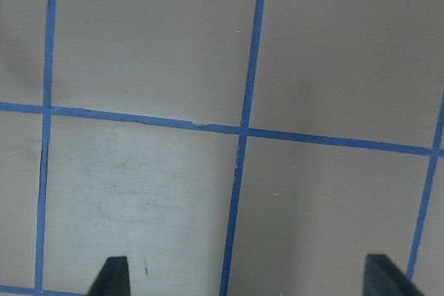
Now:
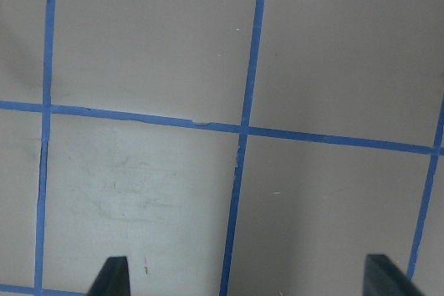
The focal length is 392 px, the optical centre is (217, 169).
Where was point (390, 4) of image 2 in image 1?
[389, 6]
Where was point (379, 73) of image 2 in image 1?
[378, 74]
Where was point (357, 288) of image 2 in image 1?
[357, 289]
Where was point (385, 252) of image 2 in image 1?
[385, 252]
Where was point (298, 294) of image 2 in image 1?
[297, 295]
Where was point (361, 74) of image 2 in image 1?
[360, 75]
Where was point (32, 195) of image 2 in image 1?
[32, 196]
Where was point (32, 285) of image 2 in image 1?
[32, 286]
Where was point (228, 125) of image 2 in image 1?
[228, 127]
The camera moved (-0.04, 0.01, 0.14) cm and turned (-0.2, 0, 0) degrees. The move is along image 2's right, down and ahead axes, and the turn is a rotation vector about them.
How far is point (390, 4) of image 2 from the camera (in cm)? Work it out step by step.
Same point in image 1: (389, 6)
Lens distortion: small
With the camera's turn undone = (389, 6) rotated by (0.2, 0, 0) degrees = (389, 4)
Disparity in x = 389 - 390 = -1 px, too small to triangulate
Depth ≈ 44.8 cm
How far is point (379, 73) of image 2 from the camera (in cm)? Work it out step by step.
Same point in image 1: (378, 74)
Lens distortion: small
With the camera's turn undone = (378, 74) rotated by (0.2, 0, 0) degrees = (378, 73)
Disparity in x = 378 - 379 = -1 px, too small to triangulate
Depth ≈ 46.1 cm
